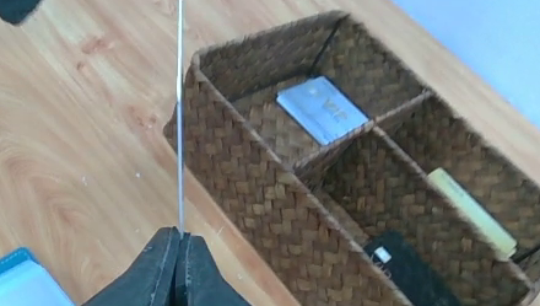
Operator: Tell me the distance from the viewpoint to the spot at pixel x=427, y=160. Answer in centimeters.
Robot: 48.3 centimeters
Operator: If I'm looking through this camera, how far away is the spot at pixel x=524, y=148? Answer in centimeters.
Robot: 61.4 centimeters
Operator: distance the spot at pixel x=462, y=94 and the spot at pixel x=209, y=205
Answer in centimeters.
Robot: 37.4 centimeters
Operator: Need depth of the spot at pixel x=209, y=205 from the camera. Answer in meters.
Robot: 0.387 meters
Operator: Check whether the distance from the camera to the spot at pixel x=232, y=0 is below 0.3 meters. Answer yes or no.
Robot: no
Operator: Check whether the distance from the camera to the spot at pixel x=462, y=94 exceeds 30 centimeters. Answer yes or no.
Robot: yes
